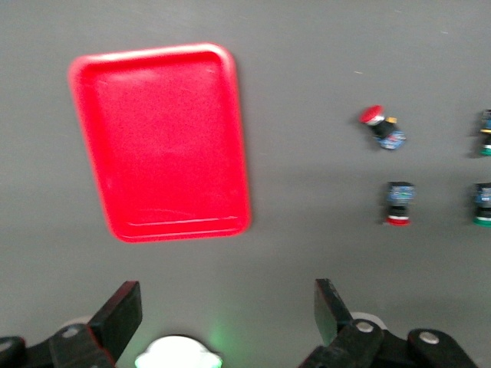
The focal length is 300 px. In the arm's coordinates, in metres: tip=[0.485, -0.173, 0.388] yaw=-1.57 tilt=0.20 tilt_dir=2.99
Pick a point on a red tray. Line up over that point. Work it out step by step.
Red tray: pixel (165, 142)
Going straight down, the gripper lands at: (248, 160)
Offset right in the image ≈ -0.149 m
Offset up in the image ≈ 0.037 m
Image right, in the arm's axes = (cos(yaw), sin(yaw)) = (cos(-1.57), sin(-1.57)) = (0.001, -1.000)
Image up, in the arm's axes = (-sin(yaw), cos(yaw)) = (1.000, 0.001)
Move = offset right × image right + offset up × image up = -0.149 × (0.001, -1.000) + 0.037 × (1.000, 0.001) = (0.037, 0.149) m
Goal = tip + move = (0.485, -0.173) + (0.037, 0.149) = (0.522, -0.024) m
Length of the move = √(0.037² + 0.149²) = 0.154 m
Lined up before the move (within 0.02 m)? 0.154 ≥ 0.02, so no
